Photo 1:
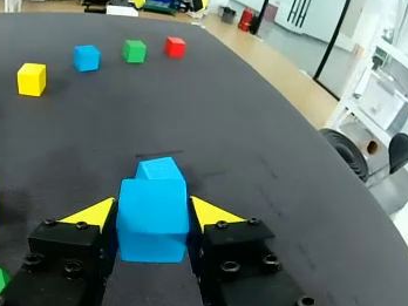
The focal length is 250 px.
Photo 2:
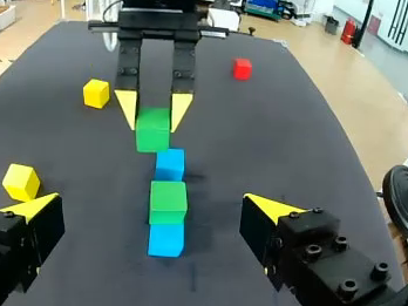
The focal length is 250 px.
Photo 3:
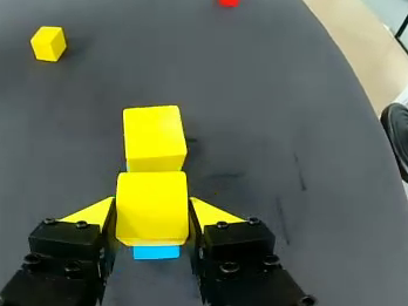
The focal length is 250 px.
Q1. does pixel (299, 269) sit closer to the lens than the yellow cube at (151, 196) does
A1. No.

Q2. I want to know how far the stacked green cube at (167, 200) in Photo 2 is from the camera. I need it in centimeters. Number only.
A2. 20

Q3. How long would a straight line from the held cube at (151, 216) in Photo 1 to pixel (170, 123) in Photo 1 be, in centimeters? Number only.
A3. 21

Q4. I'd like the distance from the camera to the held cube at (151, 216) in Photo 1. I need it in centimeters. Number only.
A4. 10

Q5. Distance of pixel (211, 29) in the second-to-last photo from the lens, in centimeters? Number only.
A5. 21

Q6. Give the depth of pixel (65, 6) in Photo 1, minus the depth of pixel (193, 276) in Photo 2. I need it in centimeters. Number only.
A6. 239

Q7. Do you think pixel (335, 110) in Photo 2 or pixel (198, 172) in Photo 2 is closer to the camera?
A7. pixel (198, 172) in Photo 2

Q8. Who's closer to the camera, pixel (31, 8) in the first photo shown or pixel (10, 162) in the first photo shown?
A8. pixel (10, 162) in the first photo shown

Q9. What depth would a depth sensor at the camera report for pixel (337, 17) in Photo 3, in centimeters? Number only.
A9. 206

